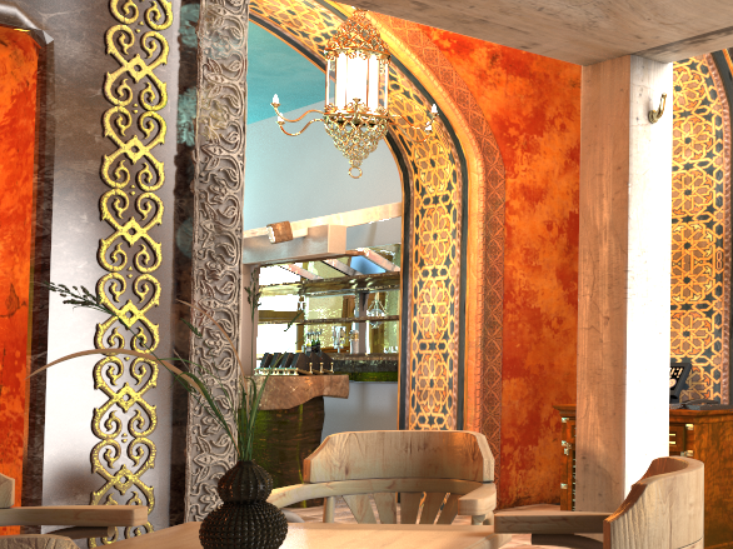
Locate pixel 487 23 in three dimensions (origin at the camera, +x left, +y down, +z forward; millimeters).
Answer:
(-352, -780, 3377)

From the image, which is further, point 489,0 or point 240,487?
point 489,0

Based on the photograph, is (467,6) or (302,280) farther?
(302,280)

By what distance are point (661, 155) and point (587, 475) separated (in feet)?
3.77

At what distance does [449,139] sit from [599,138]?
629cm

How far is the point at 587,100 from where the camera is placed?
377 cm

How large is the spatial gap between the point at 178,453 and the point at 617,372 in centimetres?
220

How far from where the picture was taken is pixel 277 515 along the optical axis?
2.76 metres

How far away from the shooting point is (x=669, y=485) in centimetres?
223

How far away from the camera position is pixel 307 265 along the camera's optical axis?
13484 mm

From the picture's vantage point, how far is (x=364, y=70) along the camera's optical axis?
26.3 ft

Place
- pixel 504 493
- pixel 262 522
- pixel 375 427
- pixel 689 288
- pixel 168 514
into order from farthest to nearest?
pixel 375 427 > pixel 504 493 > pixel 689 288 > pixel 168 514 > pixel 262 522

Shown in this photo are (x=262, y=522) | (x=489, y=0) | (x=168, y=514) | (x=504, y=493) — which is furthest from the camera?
(x=504, y=493)

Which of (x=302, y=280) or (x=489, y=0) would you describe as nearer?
(x=489, y=0)

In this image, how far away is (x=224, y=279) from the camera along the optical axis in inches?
199

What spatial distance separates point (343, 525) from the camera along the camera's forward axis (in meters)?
3.21

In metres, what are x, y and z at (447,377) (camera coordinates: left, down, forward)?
(-0.73, 0.94, 9.98)

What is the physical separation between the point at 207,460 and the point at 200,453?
42 millimetres

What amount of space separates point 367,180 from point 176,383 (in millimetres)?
7707

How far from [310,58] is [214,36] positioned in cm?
531

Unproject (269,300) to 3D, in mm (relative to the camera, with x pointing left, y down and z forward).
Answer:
(1123, 333, 14249)

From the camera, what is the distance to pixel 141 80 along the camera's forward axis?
5.03 m

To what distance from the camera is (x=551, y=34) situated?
344 centimetres
